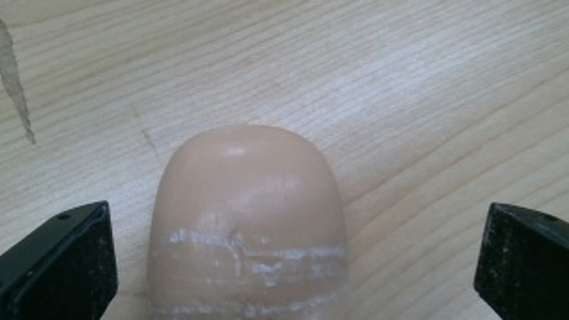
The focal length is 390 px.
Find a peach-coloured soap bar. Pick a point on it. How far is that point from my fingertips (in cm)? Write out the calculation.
Where the fingertips would meet: at (288, 236), depth ≈ 11.4 cm
Peach-coloured soap bar: at (248, 283), depth ≈ 10.1 cm
Ahead = object depth − fingertip depth = 10.1 − 11.4 = -1.3 cm
Right of the fingertips ≈ -1.1 cm
Down from the fingertips ≈ 1.1 cm
Straight-line distance = √(ahead² + right² + down²) = √((-1.3)² + (-1.1)² + 1.1²) = 2.0 cm
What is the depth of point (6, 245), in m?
0.126
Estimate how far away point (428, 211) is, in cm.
13.1
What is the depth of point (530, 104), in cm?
13.5
